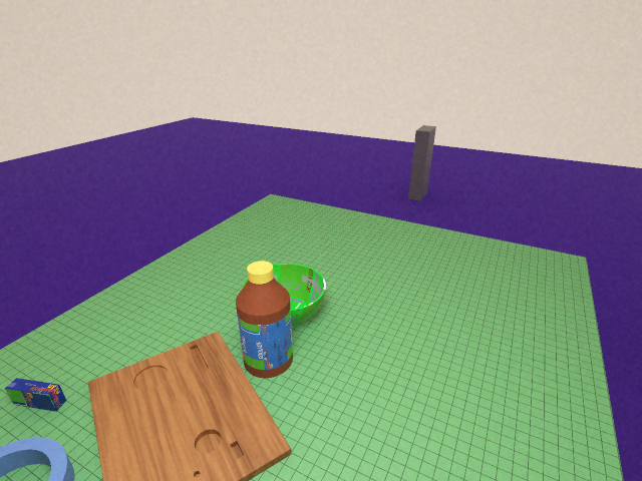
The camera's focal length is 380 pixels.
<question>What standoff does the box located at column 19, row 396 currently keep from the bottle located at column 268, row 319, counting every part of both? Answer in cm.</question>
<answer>approximately 21cm</answer>
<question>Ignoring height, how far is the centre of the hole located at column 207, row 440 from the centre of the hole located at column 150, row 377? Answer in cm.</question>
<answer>approximately 13cm</answer>
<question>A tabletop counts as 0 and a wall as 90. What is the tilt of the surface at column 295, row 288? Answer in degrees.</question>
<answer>approximately 55°</answer>
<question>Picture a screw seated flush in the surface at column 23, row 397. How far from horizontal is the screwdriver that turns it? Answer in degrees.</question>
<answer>approximately 0°</answer>
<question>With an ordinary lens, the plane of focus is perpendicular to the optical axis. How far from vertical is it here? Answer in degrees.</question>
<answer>approximately 28°</answer>
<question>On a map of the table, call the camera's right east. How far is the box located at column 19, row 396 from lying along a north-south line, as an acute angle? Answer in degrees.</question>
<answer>approximately 80°</answer>
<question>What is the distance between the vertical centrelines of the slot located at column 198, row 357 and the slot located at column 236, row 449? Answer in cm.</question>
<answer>approximately 15cm</answer>
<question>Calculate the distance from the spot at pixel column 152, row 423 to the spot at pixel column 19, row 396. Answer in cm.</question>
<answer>approximately 17cm</answer>
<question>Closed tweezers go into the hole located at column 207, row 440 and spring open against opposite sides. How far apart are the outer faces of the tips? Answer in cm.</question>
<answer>approximately 3cm</answer>
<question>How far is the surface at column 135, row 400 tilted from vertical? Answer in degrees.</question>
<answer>approximately 90°</answer>
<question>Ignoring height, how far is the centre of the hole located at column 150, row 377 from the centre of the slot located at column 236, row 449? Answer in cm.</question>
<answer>approximately 16cm</answer>
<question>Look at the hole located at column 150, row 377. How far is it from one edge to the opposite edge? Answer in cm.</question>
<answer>approximately 4cm</answer>
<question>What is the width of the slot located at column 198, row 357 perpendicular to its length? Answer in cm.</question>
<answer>approximately 1cm</answer>
